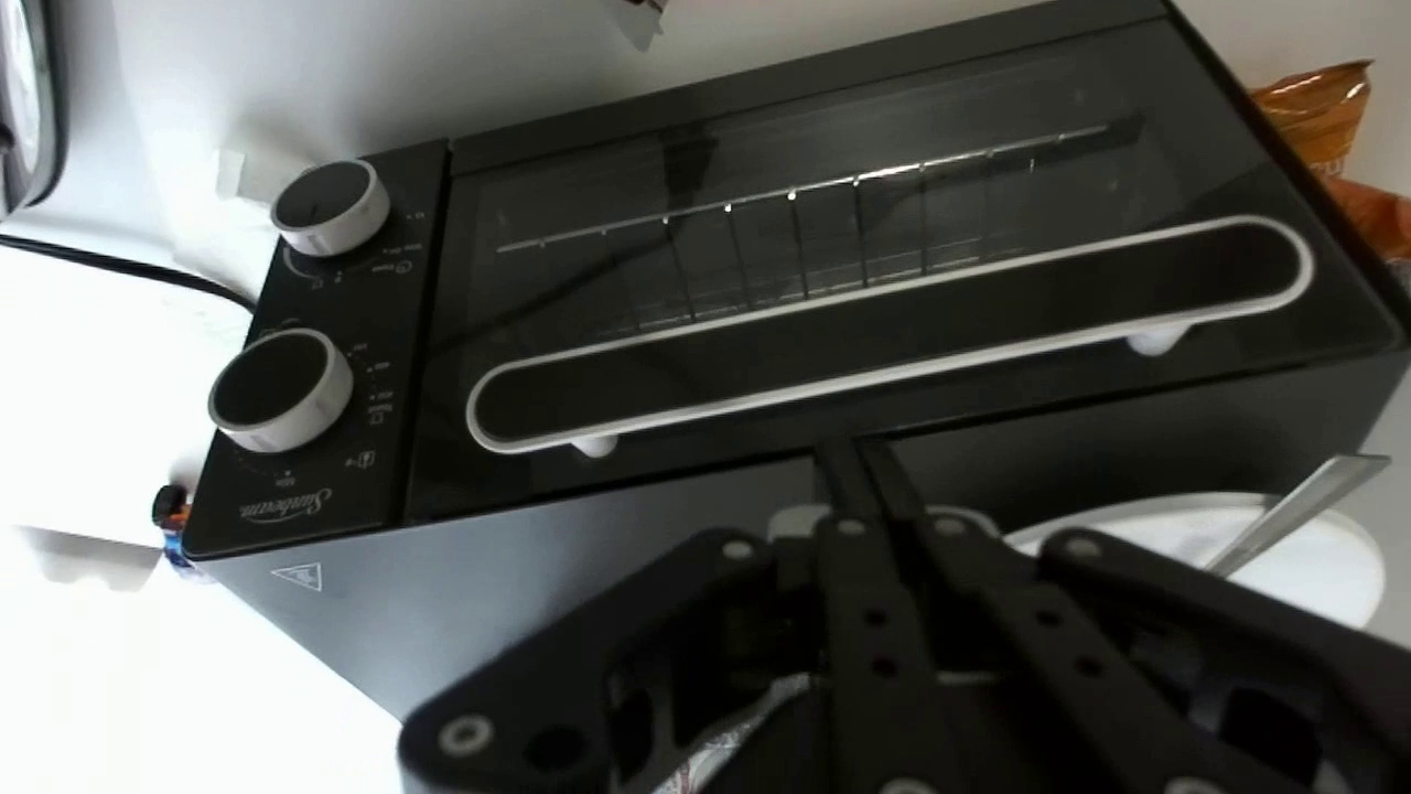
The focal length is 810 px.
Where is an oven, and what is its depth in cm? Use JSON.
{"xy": [573, 550], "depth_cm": 25.3}
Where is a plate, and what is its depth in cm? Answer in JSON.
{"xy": [1339, 569], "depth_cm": 23.7}
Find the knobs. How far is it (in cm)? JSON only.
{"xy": [282, 387], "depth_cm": 25.7}
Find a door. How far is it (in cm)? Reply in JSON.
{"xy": [815, 276], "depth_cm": 27.9}
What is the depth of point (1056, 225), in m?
0.27
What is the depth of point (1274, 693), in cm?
9.8
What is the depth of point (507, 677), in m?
0.09
